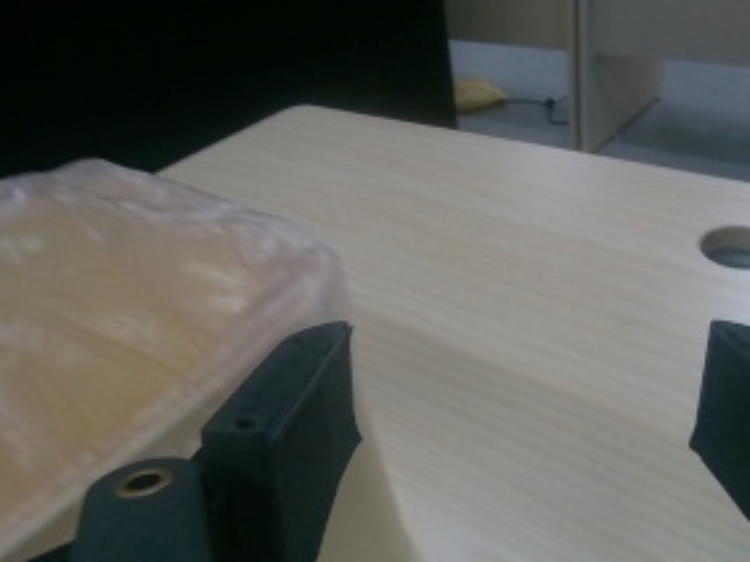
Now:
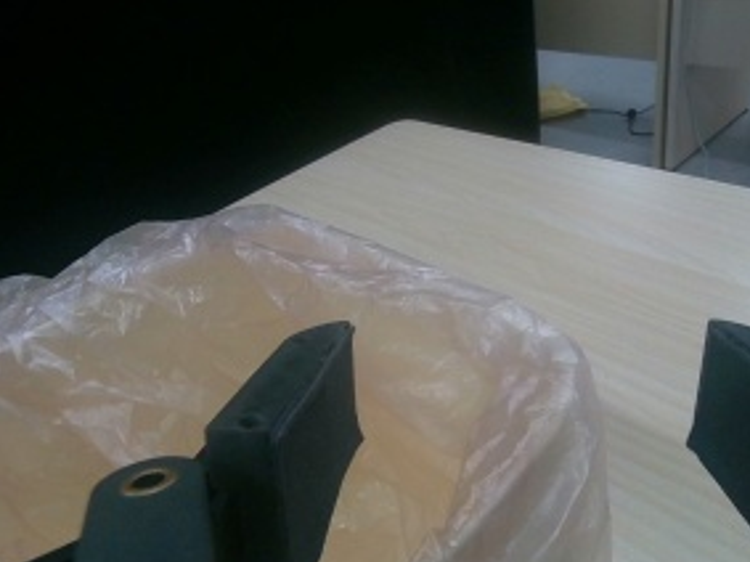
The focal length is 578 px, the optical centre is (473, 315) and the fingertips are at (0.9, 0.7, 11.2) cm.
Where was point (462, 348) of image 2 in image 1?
[247, 263]
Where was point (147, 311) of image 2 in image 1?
out of view
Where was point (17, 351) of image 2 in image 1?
out of view
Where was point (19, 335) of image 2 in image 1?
out of view
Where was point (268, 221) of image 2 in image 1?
[95, 172]
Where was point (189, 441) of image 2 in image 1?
[29, 380]
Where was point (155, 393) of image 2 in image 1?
out of view
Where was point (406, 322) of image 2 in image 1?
[201, 244]
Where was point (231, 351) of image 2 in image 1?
[71, 295]
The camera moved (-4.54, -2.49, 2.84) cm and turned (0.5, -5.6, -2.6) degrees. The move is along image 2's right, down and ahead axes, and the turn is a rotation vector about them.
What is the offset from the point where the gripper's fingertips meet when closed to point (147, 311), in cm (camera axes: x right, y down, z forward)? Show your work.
Same point in image 1: out of view, so can't triangulate
Depth ~ 19.9 cm
Right of the camera = (x - centre x) * depth / focal length = (147 - 473) * 19.9 / 578 = -11.2 cm
Down from the camera = (y - centre y) * depth / focal length = (311 - 315) * 19.9 / 578 = -0.1 cm
Offset = (right, down, depth) - fingertips = (-11.2, -0.1, 19.9) - (0.9, 0.7, 11.2) = (-12.1, -0.8, 8.7) cm
Between the fingers? no
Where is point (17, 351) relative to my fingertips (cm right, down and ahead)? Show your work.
Same point in image 1: out of view, so can't triangulate
Depth ~ 17.6 cm
Right of the camera ~ -14.1 cm
Down from the camera ~ 1.1 cm
Offset = (right, down, depth) - fingertips = (-14.1, 1.1, 17.6) - (0.9, 0.7, 11.2) = (-15.0, 0.4, 6.4) cm
Between the fingers? no
